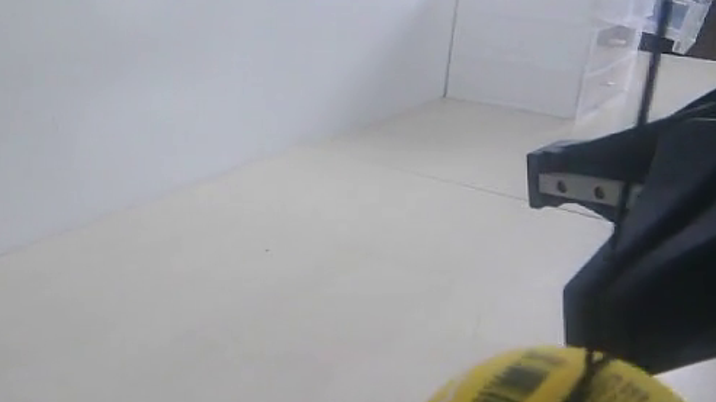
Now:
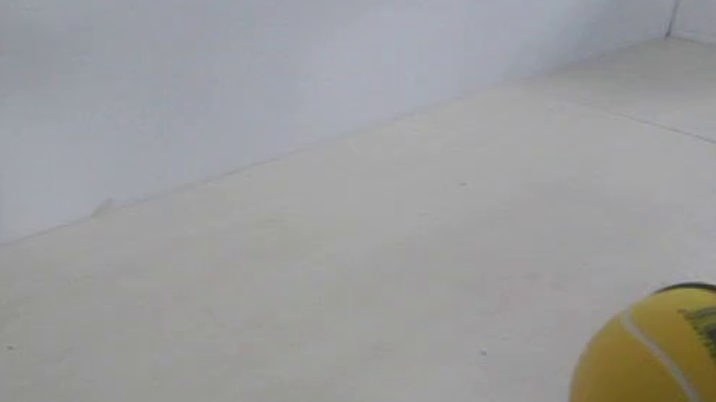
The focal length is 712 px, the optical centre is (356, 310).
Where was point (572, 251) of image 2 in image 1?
[387, 312]
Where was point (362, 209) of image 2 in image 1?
[161, 287]
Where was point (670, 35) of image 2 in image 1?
[446, 96]
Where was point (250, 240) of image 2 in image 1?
[27, 335]
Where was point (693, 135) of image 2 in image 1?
[483, 187]
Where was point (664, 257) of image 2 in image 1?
[474, 310]
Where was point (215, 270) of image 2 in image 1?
out of view
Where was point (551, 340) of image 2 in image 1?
out of view
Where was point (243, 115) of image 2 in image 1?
[10, 192]
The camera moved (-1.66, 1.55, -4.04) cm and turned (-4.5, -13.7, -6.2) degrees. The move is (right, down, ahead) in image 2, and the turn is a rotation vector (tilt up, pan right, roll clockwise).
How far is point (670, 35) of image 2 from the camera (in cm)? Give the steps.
Match in image 1: (446, 96)
Lens distortion: small
Corrected for the turn = (446, 96) rotated by (4.5, 13.7, 6.2) degrees = (662, 38)
Disparity in x = 662 - 670 = -8 px, too small to triangulate
Depth by eye ≈ 108.3 cm
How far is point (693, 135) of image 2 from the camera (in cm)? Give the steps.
Match in image 1: (483, 187)
Lens distortion: small
Corrected for the turn = (483, 187) rotated by (4.5, 13.7, 6.2) degrees = (691, 142)
Disparity in y = 142 - 135 = 7 px, too small to triangulate
Depth by eye ≈ 76.0 cm
